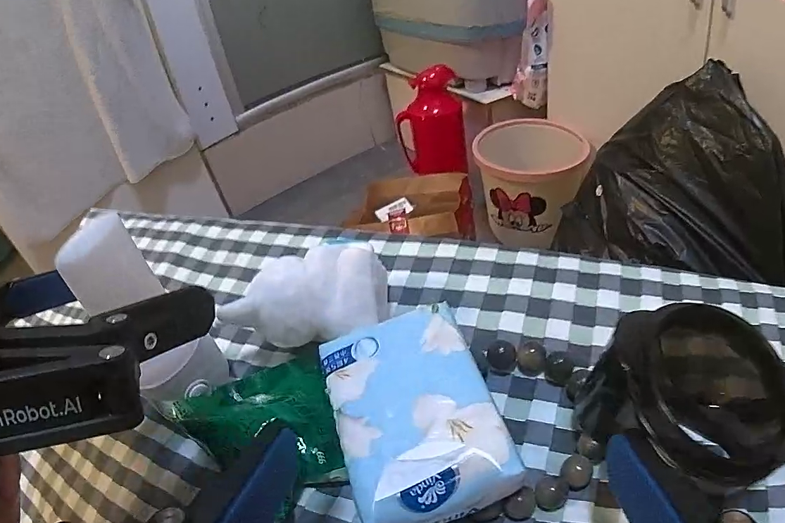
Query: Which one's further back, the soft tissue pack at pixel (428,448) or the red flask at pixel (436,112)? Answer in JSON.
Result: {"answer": "red flask"}
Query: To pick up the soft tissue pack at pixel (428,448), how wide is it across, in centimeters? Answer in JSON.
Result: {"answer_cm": 5.0}
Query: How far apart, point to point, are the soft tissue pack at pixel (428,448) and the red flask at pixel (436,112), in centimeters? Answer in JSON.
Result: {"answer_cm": 84.2}
